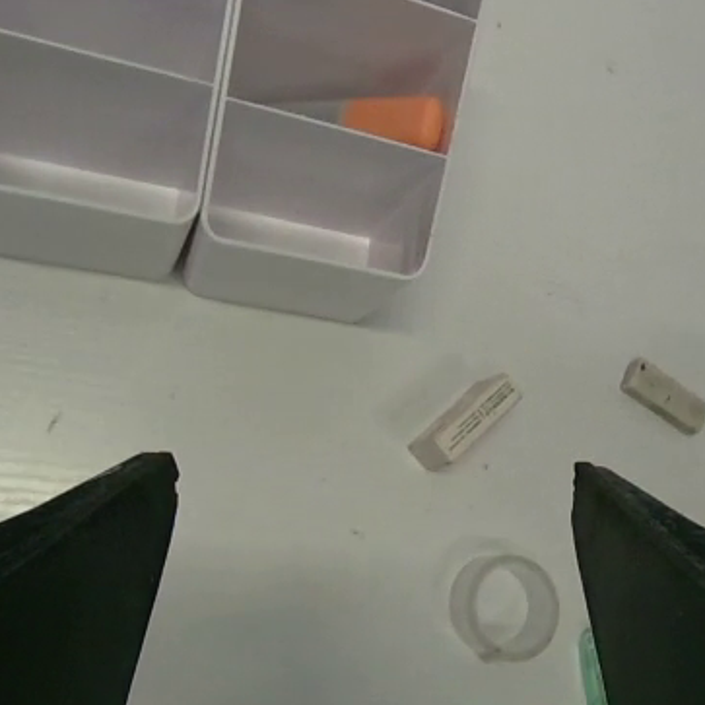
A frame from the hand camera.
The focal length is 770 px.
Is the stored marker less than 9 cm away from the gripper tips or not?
No.
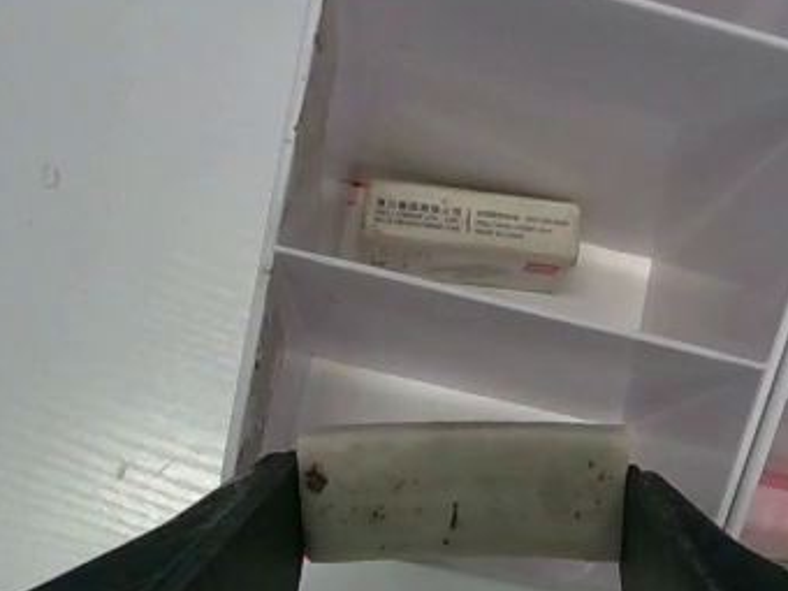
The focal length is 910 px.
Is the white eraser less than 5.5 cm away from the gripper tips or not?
No.
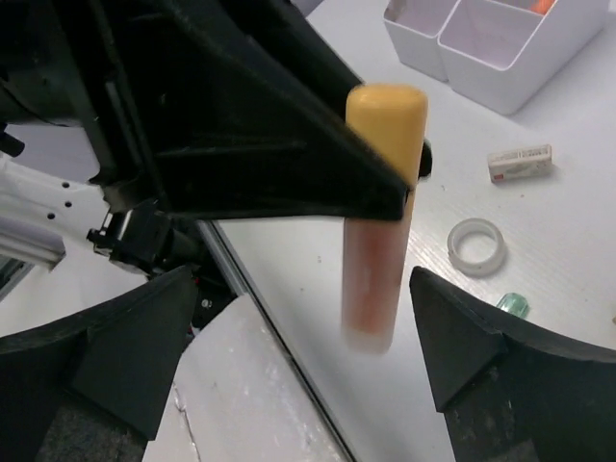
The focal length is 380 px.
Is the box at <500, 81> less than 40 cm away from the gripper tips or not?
Yes.
